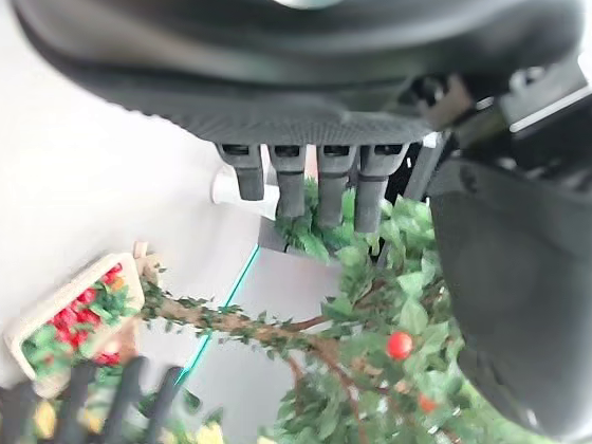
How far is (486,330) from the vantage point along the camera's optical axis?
0.092 meters

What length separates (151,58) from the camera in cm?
5.6

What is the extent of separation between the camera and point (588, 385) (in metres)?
0.070

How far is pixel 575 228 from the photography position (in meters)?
0.062

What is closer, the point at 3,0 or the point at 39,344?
the point at 3,0

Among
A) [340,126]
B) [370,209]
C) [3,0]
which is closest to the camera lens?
[340,126]

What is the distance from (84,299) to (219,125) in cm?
136.4

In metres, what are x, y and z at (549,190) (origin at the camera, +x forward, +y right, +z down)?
(0.062, 0.050, -0.006)

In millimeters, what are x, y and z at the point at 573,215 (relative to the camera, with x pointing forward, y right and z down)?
(61, 54, -1)

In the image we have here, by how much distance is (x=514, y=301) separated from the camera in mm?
80

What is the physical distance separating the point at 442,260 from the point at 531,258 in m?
0.036

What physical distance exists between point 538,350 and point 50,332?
1352 mm

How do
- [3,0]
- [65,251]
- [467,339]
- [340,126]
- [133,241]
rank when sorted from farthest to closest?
[133,241] → [65,251] → [3,0] → [467,339] → [340,126]

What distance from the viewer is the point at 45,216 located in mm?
927

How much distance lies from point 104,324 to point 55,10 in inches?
61.20

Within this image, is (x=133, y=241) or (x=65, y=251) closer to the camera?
(x=65, y=251)

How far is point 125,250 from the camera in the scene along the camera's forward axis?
1.318m

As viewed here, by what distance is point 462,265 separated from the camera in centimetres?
9.5

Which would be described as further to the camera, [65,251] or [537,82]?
[65,251]

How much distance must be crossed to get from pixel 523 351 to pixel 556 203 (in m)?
0.043

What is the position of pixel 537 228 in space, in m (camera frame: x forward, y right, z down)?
(0.068, 0.052, 0.002)

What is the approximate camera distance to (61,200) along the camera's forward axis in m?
0.966
